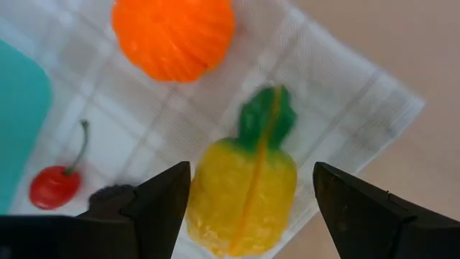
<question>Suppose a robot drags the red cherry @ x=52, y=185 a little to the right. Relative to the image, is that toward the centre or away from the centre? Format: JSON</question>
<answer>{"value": "toward the centre"}</answer>
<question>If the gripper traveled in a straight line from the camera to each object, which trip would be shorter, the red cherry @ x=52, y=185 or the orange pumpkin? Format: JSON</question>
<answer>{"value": "the orange pumpkin"}</answer>
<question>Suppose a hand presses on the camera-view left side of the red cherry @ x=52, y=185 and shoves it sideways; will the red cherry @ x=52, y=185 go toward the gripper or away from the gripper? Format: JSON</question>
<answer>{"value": "toward the gripper"}</answer>
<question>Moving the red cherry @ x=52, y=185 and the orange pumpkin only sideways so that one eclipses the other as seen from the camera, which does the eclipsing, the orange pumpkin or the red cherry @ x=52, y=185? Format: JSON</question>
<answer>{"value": "the orange pumpkin"}</answer>
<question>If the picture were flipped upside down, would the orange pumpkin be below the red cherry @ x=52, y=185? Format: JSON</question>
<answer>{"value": "yes"}</answer>
